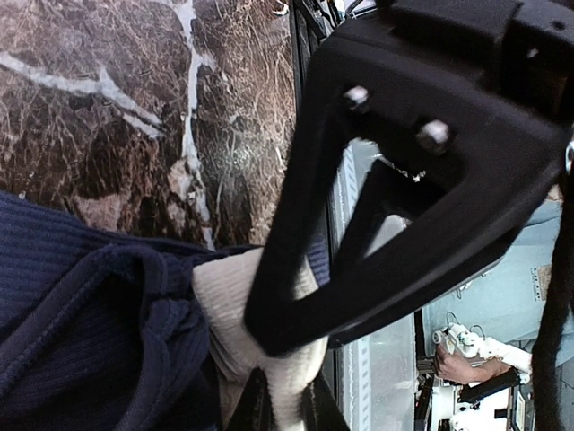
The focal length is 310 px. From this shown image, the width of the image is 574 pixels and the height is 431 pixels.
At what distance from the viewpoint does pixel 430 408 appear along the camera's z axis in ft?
2.049

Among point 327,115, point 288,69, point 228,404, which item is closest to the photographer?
point 327,115

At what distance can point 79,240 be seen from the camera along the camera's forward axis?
0.066 metres

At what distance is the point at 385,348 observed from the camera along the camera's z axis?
31.4 centimetres

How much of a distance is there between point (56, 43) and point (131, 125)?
0.037 metres

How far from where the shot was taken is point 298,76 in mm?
234

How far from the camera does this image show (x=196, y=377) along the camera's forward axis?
0.086 meters

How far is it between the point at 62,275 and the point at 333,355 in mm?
181

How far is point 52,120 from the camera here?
0.210 feet

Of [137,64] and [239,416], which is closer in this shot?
[239,416]

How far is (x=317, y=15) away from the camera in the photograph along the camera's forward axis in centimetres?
29.7

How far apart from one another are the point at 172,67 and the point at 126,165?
5.0 centimetres

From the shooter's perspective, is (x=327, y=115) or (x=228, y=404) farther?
(x=228, y=404)

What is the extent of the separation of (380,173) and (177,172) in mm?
76

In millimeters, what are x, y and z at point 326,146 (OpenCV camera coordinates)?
(12, -18, 78)

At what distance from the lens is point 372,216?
11.2cm

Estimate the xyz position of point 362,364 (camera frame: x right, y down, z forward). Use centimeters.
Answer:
(7.1, 12.6, 23.6)

